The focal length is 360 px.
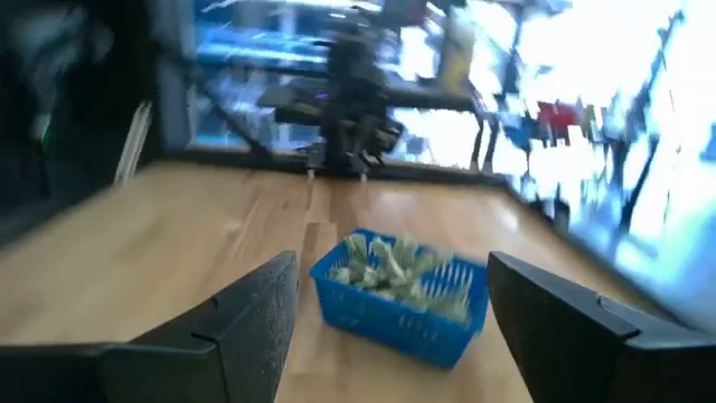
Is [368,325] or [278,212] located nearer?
[368,325]

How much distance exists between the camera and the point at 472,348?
0.33 meters

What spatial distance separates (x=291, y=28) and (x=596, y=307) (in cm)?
287.8

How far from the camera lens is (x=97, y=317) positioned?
1.013 ft

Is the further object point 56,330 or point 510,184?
point 510,184

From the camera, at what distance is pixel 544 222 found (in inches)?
25.11

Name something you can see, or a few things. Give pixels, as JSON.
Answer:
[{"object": "bin", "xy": [398, 293]}]

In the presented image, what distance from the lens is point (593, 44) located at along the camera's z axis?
1.87 metres

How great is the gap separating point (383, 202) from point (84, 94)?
657 millimetres

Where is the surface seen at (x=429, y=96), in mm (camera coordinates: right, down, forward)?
(226, -364, 1237)

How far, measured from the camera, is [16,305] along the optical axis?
0.31 metres

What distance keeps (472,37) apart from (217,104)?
0.87 metres

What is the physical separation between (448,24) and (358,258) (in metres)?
1.12

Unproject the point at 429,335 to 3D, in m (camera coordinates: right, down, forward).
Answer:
(0.054, 0.107, 0.294)

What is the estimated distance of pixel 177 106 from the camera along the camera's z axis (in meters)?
0.73

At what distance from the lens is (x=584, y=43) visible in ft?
6.17

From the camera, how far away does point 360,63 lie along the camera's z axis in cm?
55.4

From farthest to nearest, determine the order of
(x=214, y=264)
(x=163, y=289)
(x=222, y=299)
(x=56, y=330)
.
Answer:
(x=214, y=264) > (x=163, y=289) > (x=56, y=330) > (x=222, y=299)
